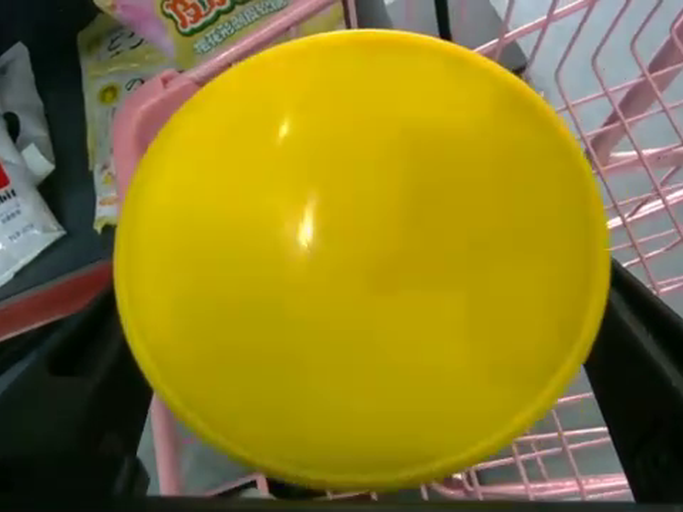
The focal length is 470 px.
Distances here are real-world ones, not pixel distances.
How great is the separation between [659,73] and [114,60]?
1.670 feet

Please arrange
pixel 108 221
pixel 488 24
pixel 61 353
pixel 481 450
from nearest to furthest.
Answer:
1. pixel 481 450
2. pixel 61 353
3. pixel 108 221
4. pixel 488 24

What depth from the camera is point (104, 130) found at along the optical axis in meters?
0.466

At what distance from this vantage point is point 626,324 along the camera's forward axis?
0.286ft

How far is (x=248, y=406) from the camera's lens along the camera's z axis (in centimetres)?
6.5

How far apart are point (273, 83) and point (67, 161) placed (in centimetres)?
52.0

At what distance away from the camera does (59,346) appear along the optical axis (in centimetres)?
8.2

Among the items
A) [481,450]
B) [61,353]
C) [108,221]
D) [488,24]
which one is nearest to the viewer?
[481,450]

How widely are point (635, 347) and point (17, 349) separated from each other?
1.149 meters

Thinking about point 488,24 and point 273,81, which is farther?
point 488,24

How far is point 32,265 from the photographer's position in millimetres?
487

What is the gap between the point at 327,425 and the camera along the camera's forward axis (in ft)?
0.209

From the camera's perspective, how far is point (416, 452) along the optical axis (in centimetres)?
6.1

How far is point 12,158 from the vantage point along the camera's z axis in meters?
0.481

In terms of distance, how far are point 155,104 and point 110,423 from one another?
0.556ft

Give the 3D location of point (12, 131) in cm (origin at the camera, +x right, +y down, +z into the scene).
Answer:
(-35.9, -13.6, 50.1)

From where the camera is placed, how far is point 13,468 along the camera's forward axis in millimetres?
63

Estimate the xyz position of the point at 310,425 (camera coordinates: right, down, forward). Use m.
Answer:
(-0.004, 0.023, 0.064)

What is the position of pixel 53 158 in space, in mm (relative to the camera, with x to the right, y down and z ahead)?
(-314, -106, 503)

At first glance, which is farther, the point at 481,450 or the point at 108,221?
the point at 108,221

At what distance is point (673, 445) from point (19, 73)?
2.199ft

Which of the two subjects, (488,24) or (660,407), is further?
(488,24)

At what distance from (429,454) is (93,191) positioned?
51.4cm
